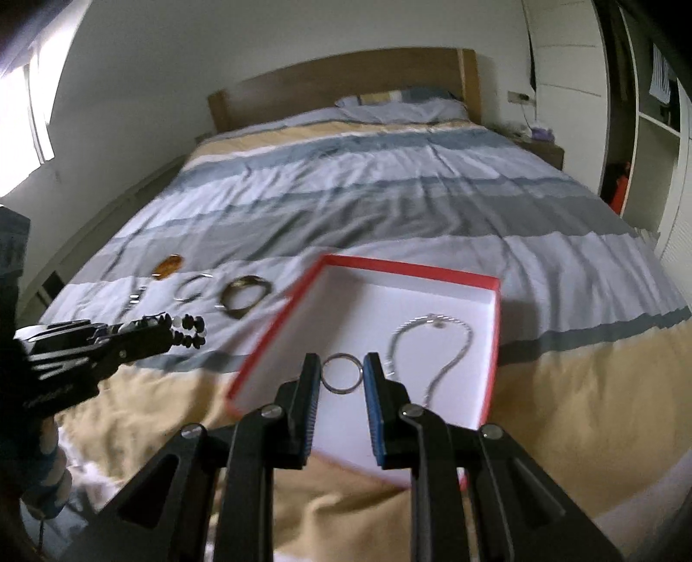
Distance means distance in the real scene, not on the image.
What is the direct line distance between pixel (284, 321) and pixel (304, 329)?
0.027 m
What is the direct line distance between pixel (511, 109) and pixel (474, 96)?
0.334 m
What is the direct line distance between pixel (316, 438) and pixel (416, 86)?
1.808 m
How far back from the lens is pixel (284, 321)?
0.273 m
